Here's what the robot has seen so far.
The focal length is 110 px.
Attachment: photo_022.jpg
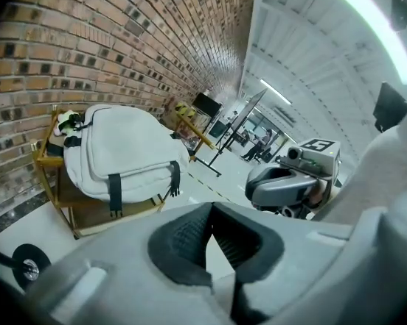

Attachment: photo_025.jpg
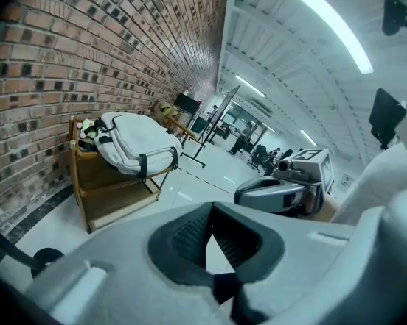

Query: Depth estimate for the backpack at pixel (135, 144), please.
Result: Depth: 0.397 m.
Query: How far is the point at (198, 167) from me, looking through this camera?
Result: The camera is 2.227 m from the point at (198, 167).
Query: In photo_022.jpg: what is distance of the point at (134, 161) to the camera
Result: 0.254 m or so.
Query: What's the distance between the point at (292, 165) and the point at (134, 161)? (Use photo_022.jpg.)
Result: 0.334 m
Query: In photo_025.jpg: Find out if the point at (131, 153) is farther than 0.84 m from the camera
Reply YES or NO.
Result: NO
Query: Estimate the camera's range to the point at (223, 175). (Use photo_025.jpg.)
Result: I'd say 2.513 m.
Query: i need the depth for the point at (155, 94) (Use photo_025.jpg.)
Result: That's 1.098 m.
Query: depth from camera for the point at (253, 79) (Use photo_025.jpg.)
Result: It's about 3.062 m away.
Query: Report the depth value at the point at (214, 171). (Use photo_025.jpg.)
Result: Depth: 2.442 m.
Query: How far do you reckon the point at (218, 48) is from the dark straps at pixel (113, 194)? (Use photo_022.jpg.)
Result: Roughly 1.709 m in a straight line.
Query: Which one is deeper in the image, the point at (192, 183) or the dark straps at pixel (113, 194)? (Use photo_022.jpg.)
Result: Probably the point at (192, 183).
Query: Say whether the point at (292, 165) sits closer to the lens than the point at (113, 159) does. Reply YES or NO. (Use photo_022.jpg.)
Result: YES
